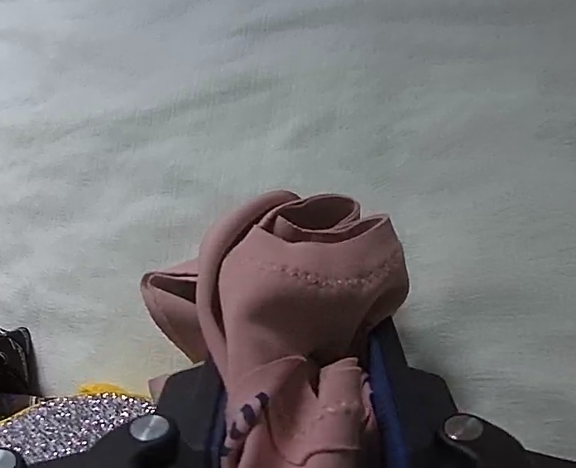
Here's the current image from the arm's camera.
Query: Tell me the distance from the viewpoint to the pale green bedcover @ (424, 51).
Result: 184 millimeters.
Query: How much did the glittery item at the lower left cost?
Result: Can't tell from the photo.
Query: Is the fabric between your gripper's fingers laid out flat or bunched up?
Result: It is bunched up, with loose folds and loops at the top.
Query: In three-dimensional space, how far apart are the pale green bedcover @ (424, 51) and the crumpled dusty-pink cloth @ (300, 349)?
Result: 135 millimeters.
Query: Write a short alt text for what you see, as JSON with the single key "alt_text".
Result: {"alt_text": "A gripper at a crumpled dusty-pink cloth on a pale green fabric surface, with a silver glittery item at the lower left."}
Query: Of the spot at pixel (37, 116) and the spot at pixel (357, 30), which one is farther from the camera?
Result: The spot at pixel (37, 116).
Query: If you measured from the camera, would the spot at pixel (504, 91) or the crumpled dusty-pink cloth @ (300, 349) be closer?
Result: The crumpled dusty-pink cloth @ (300, 349).
